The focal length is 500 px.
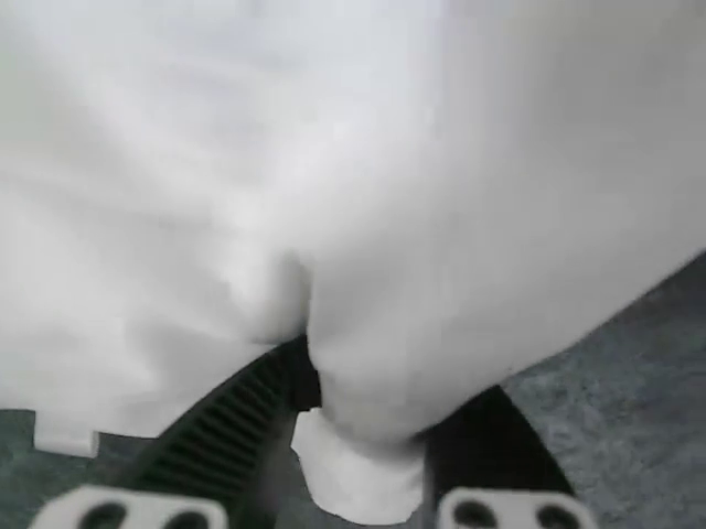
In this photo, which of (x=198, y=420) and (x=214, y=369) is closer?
(x=198, y=420)

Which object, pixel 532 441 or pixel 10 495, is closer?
pixel 532 441

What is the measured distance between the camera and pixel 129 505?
0.07m

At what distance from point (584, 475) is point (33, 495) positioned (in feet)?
0.52

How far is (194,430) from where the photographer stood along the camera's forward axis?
0.297 ft

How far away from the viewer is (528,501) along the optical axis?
0.244 ft

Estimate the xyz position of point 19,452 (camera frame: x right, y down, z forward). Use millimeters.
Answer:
(-90, 49, 129)

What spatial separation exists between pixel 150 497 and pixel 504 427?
0.06m

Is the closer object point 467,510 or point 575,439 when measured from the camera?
point 467,510

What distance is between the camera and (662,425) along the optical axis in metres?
0.14

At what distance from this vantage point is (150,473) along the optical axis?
8.0cm

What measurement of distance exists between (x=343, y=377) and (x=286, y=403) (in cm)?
1.6

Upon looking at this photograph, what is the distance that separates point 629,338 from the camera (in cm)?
11.5

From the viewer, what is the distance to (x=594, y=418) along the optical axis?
131 millimetres

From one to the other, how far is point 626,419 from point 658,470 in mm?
30

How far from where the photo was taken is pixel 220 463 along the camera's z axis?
0.09 m

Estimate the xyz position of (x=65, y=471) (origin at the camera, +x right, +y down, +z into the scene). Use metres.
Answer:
(-0.081, 0.056, 0.134)

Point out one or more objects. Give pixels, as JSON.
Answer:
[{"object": "white cloth shirt", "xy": [331, 165]}]
